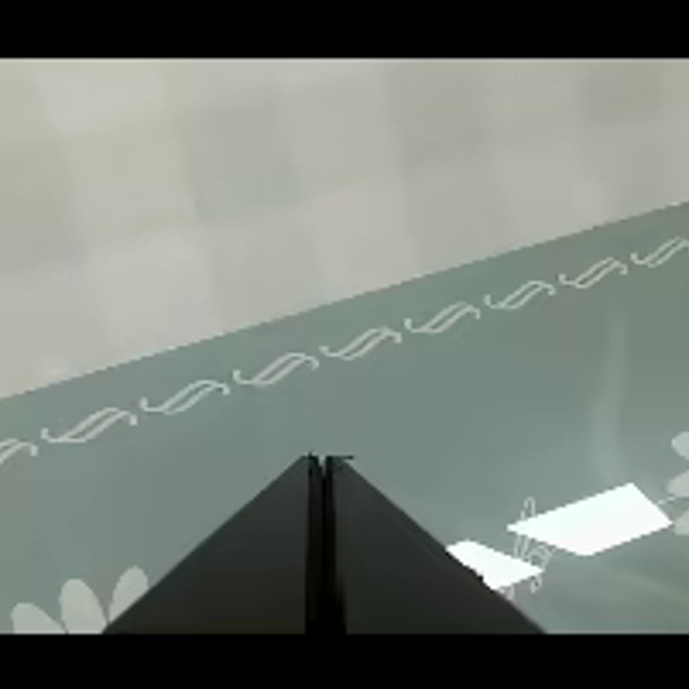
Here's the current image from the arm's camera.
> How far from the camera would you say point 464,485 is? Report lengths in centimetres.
About 34.6 cm.
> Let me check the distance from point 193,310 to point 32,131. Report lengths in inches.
My estimate is 3.1 in.
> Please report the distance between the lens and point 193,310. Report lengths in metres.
Roughly 0.295 m.
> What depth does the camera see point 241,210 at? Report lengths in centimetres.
The camera is 29.3 cm from point 241,210.
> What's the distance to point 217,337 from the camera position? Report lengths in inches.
It's about 11.8 in away.
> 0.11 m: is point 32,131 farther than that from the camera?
yes
